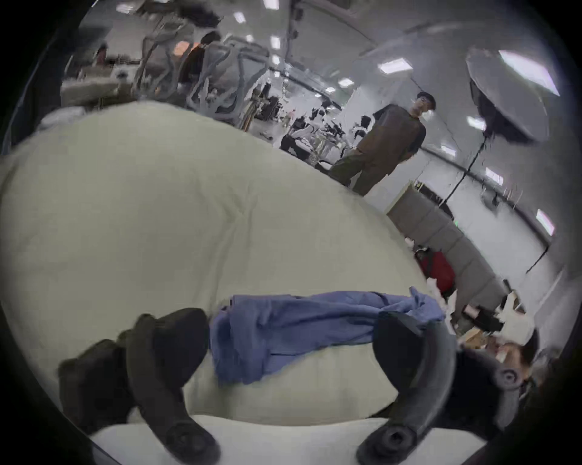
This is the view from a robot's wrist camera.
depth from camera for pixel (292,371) 5.6 in
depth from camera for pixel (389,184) 122.0 in
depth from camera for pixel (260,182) 16.2 in
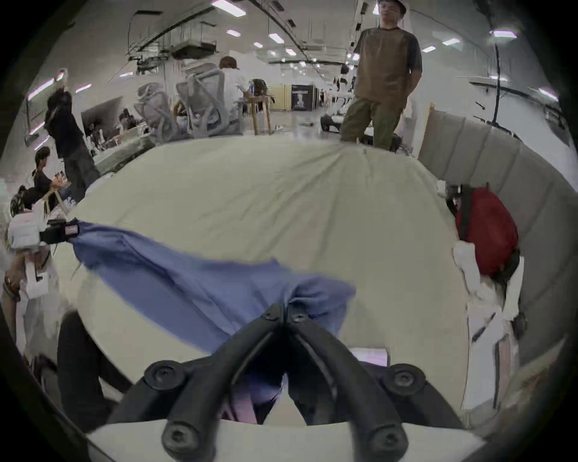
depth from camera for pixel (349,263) 11.1 in
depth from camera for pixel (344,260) 11.4 in
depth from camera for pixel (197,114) 43.4 in
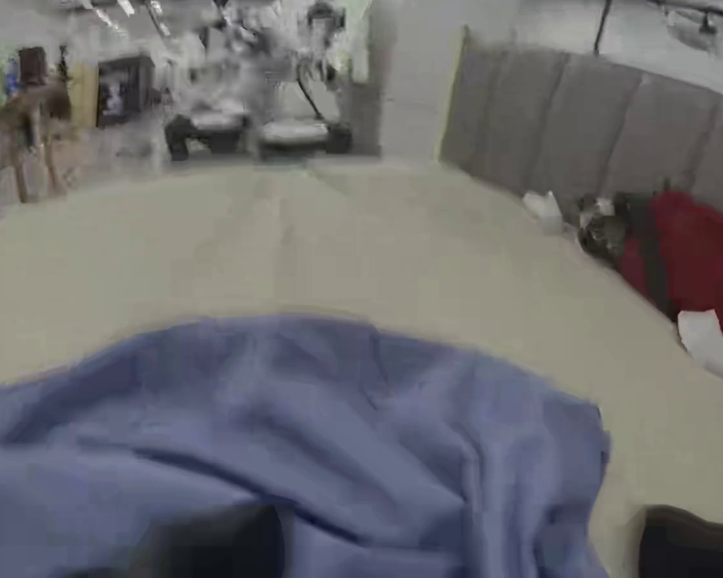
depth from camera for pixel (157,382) 7.7 in
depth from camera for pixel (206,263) 14.2 in
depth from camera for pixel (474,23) 96.3 in
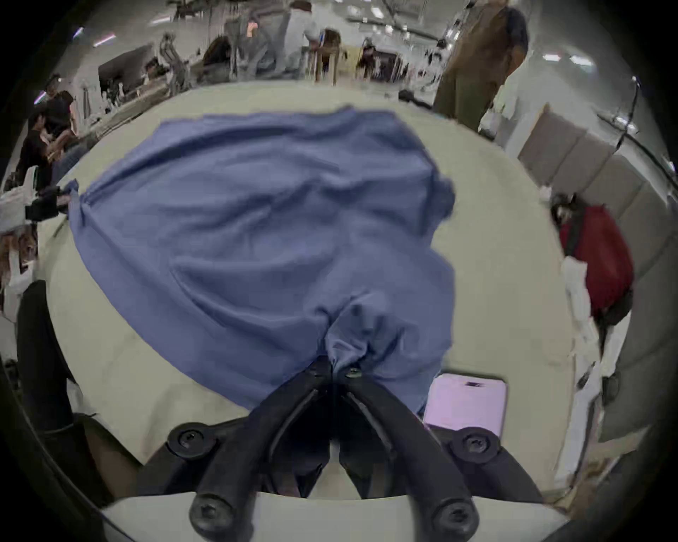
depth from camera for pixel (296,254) 4.7 in
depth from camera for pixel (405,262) 5.1 in
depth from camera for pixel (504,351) 4.5 in
